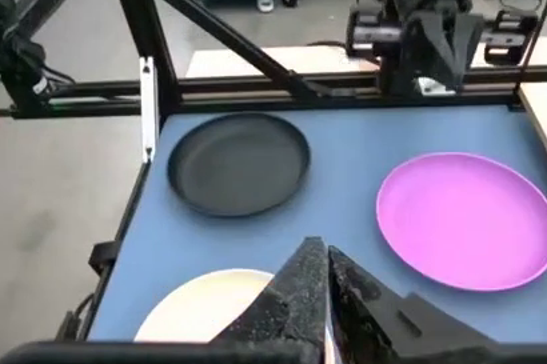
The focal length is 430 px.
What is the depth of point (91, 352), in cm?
3.6
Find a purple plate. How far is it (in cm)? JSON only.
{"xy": [468, 224], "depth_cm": 49.4}
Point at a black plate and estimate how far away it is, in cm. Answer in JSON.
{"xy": [240, 158], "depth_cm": 60.5}
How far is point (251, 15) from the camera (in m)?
2.680
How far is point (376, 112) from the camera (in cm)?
65.0
